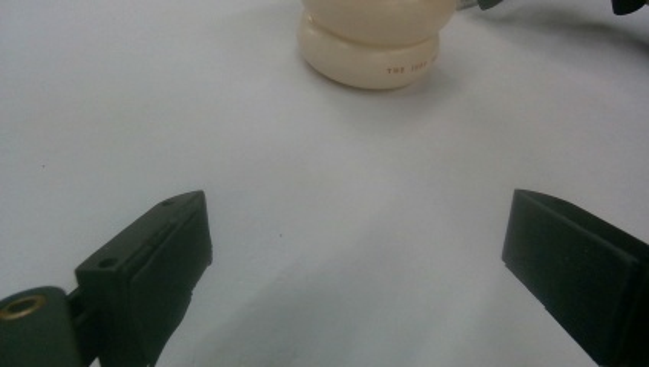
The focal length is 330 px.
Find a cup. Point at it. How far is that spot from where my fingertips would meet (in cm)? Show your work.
Where the fingertips would meet: pixel (353, 205), depth ≈ 11.4 cm
Cup: pixel (371, 46), depth ≈ 19.9 cm
Ahead = object depth − fingertip depth = 19.9 − 11.4 = 8.5 cm
Right of the fingertips ≈ 1.8 cm
Down from the fingertips ≈ -9.0 cm
Total distance = √(ahead² + right² + down²) = √(8.5² + 1.8² + (-9.0)²) = 12.5 cm
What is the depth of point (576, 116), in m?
0.236
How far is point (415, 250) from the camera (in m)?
0.155
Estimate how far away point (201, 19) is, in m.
0.270
